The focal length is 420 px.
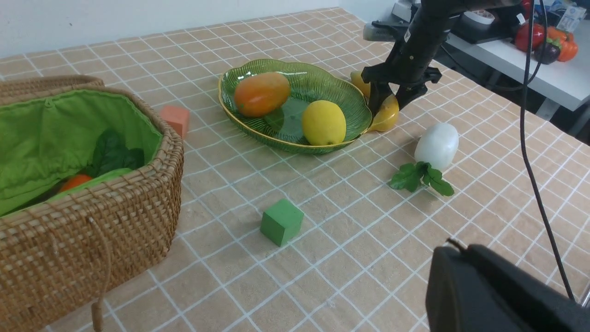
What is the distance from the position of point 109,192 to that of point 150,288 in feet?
0.383

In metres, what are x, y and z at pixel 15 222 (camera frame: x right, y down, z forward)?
(-0.194, 0.035, 0.287)

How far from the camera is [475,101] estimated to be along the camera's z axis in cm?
83.4

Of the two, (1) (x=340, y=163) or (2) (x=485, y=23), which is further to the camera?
(2) (x=485, y=23)

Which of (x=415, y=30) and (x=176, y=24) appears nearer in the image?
(x=415, y=30)

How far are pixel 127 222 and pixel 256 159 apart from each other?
236 mm

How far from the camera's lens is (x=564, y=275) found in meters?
0.504

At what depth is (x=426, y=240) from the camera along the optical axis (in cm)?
51.3

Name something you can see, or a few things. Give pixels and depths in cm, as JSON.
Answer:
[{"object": "whole radish", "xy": [436, 145], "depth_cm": 59.2}]

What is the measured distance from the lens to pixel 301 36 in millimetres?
893

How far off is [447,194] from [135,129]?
40.2cm

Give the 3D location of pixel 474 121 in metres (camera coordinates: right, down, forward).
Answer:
(0.325, -0.092, 0.770)

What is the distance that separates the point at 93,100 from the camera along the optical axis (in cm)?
41.6

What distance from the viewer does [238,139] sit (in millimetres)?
586

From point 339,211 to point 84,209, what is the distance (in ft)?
0.969

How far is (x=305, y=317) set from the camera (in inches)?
15.90

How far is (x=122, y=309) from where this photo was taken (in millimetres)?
375

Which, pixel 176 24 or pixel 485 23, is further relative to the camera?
pixel 485 23
